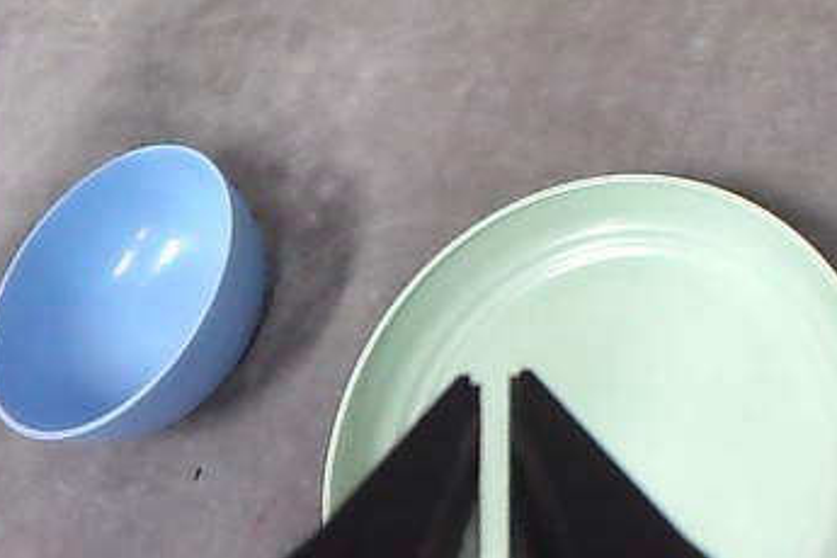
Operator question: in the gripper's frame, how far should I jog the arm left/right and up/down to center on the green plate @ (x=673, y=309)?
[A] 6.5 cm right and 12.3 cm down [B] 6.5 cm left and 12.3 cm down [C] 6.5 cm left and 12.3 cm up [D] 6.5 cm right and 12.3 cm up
A
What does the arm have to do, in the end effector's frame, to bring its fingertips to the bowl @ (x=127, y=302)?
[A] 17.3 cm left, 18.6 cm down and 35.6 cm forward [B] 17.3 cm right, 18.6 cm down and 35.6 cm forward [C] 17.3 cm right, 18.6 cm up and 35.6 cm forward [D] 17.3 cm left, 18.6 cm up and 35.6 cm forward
A
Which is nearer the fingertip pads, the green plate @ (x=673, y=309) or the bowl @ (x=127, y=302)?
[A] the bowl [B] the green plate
B
